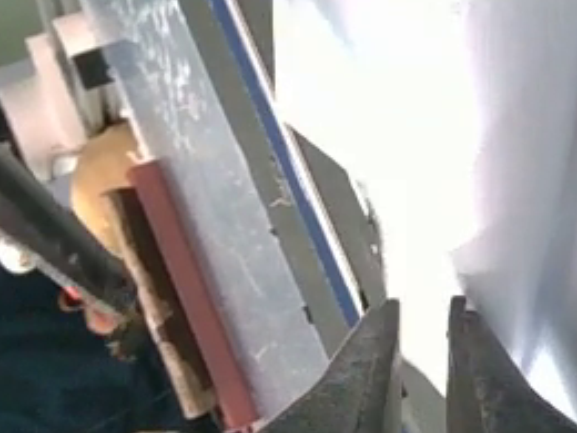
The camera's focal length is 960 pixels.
Query: The point at <167, 252> to the point at <289, 363>, how far in cm?
Result: 24.0 cm.
Query: I'm trying to figure out if the point at <289, 363> or the point at <196, 247> is closer to the camera. Which?
Result: The point at <289, 363>.
Query: I want to know how far the point at <78, 420> is from the camera. (in cm)
Result: 114.1 cm.
Query: Which sits closer to the camera, the point at <567, 354> or the point at <318, 260>, in this frame?
Result: The point at <567, 354>.
Query: What's the z-distance of the point at <9, 96> from the camera in cm?
Result: 105.5 cm.
